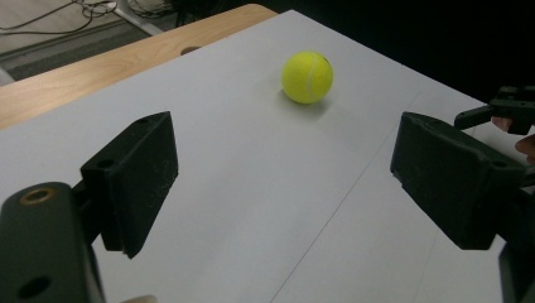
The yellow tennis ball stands 6.4 centimeters high.
